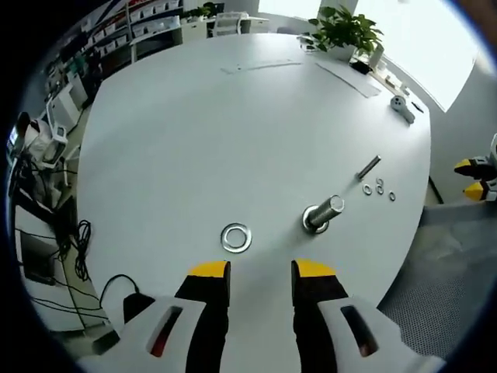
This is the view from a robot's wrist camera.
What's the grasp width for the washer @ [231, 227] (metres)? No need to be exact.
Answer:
0.04m
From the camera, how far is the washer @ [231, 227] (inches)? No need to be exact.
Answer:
8in
